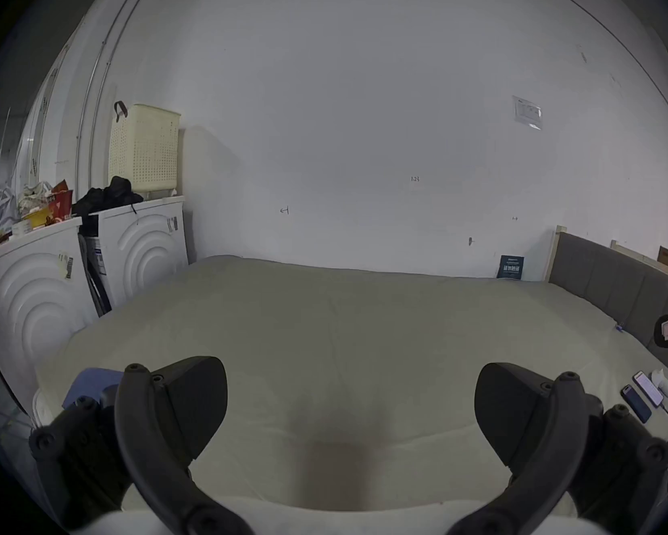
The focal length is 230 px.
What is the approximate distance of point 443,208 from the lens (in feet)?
3.364

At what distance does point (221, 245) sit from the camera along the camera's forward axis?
4.137 feet

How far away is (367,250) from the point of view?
3.756ft

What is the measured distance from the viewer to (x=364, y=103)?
910 millimetres

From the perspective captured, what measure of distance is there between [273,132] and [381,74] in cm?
62.4

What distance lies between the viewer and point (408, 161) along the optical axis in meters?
0.979

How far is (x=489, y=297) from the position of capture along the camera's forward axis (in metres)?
0.815

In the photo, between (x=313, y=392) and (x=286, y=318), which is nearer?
(x=313, y=392)

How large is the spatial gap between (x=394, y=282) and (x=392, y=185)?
465 mm

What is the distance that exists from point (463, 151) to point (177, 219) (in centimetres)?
154.1

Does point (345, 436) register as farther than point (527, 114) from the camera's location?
No

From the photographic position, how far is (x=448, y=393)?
39.5 cm

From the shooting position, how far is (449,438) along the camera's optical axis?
0.293 meters

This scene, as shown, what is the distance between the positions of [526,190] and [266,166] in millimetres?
1424

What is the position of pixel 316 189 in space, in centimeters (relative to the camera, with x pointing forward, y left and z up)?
(108.5, 8.9, 38.5)

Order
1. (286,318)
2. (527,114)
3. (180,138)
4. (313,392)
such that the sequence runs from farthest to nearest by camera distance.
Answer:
(180,138)
(527,114)
(286,318)
(313,392)

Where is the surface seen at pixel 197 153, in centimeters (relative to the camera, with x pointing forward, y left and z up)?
(110.4, 82.8, 65.7)

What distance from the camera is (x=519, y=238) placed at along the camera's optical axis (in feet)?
3.287

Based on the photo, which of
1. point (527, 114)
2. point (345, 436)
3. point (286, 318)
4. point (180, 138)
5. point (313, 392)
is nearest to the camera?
point (345, 436)

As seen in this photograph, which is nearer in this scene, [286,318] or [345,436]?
[345,436]

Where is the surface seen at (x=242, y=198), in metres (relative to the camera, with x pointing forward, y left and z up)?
(1.156, 0.507, 0.368)

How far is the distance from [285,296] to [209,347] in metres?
0.349

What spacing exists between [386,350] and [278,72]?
1.356 meters
